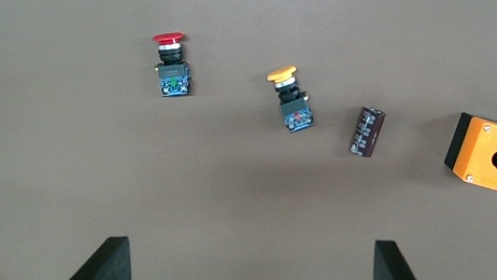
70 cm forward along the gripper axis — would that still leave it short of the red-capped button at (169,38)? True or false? false
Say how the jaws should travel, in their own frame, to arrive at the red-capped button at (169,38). 12.6 cm left, 9.3 cm up, 36.4 cm forward
